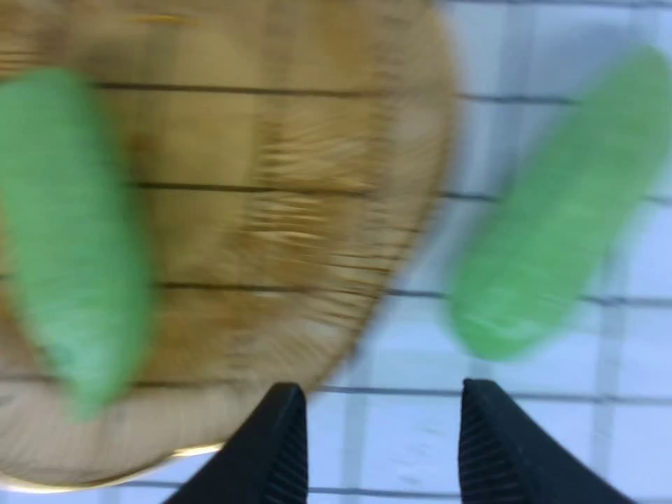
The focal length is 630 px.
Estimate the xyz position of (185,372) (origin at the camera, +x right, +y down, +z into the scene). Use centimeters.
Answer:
(-6.0, 4.8, 25.6)

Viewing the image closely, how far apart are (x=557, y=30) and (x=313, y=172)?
0.11 m

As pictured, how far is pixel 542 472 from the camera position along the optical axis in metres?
0.08

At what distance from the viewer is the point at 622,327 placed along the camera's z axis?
9.52 inches

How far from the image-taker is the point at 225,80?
261mm

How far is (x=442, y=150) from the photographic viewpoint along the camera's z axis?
0.25m

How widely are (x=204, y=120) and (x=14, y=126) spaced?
2.71 inches

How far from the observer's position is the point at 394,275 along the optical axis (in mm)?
251

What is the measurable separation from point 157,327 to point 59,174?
0.234ft

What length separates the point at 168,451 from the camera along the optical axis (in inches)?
10.03

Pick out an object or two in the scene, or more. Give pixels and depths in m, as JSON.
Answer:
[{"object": "gourd", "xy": [564, 203], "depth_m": 0.211}]

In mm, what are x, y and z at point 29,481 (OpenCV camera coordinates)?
(-123, 92, 259)

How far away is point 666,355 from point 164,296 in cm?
19.8

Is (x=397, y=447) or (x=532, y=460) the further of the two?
(x=397, y=447)

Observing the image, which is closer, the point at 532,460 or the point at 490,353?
the point at 532,460

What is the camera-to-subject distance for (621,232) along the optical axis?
0.21m

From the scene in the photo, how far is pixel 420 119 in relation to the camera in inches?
9.97
